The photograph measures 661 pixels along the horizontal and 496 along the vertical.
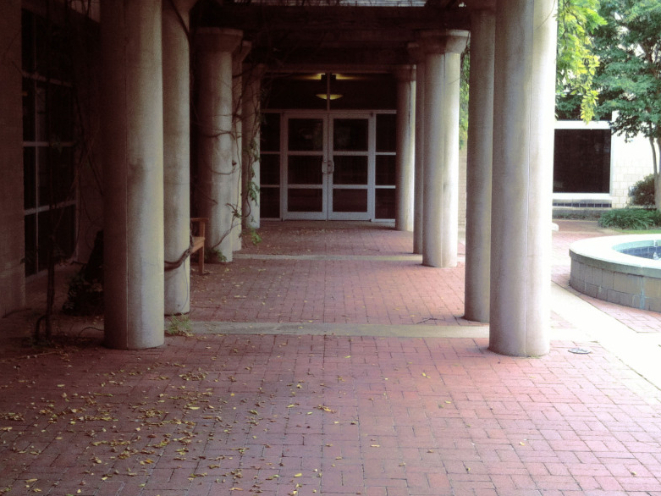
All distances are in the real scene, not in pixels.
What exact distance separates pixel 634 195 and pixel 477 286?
17.0m

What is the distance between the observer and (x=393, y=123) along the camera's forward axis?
23.3 m

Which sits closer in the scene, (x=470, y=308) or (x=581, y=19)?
(x=581, y=19)

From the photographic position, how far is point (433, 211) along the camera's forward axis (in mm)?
14251

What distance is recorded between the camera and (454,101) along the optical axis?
14169mm

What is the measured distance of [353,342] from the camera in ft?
28.8

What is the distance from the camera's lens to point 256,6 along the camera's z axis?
1384 centimetres

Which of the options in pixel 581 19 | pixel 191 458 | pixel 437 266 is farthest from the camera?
pixel 437 266

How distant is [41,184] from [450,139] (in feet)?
20.6

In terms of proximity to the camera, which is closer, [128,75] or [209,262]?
[128,75]

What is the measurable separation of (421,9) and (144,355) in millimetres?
7881

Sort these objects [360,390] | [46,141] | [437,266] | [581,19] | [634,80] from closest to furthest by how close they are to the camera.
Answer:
1. [360,390]
2. [581,19]
3. [46,141]
4. [437,266]
5. [634,80]

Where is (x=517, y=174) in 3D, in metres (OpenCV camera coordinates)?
(1.70, -0.67, 8.11)

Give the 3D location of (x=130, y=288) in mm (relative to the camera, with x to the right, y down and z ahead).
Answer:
(-1852, 372, 8283)

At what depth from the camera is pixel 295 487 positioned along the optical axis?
4999 mm

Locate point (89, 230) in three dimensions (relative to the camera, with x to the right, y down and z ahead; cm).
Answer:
(-368, -27, 1360)

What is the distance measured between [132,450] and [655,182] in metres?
20.6

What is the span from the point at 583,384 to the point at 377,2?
30.0 feet

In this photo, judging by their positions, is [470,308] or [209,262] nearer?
[470,308]

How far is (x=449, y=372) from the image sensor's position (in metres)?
7.67

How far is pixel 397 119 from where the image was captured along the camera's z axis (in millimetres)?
21646

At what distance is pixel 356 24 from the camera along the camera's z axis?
14.1 m

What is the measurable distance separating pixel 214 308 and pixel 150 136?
9.72 ft
